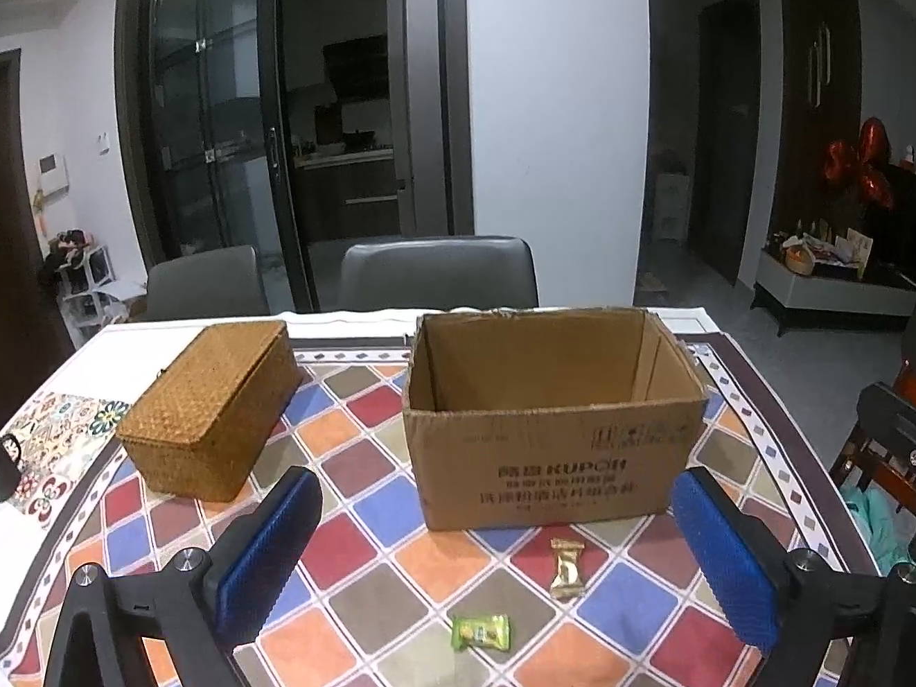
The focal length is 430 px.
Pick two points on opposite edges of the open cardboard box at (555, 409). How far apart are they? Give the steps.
Physical size ≈ 20.5 cm
Edges: (550, 309), (561, 525)
Size in the image = √((561 − 550)² + (525 − 309)²) = 216 px
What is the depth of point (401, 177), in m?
1.581
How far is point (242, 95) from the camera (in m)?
1.233
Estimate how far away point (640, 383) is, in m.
0.442
